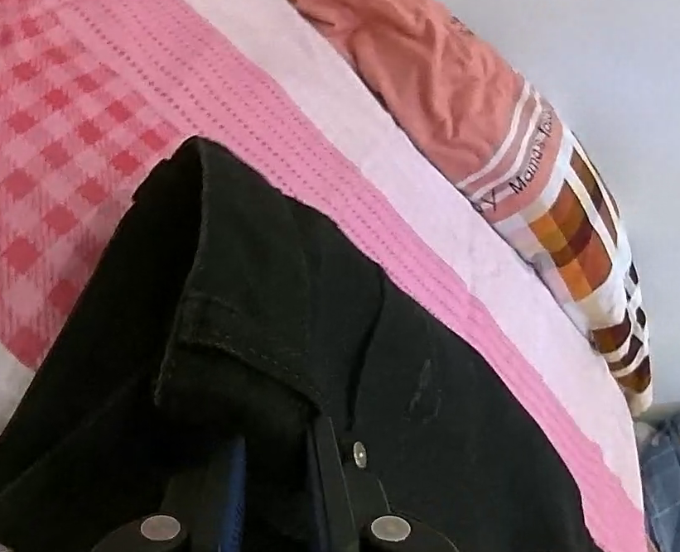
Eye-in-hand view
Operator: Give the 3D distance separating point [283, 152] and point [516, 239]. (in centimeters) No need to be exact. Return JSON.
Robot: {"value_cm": 36}
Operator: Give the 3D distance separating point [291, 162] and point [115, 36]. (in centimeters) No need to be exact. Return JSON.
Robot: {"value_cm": 15}
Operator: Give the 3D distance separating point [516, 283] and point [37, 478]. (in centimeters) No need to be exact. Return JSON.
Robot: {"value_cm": 53}
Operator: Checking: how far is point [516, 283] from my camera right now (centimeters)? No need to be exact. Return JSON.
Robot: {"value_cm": 57}
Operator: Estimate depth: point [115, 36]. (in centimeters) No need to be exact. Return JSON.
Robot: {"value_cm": 27}
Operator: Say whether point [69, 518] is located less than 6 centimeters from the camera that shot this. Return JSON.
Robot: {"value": false}
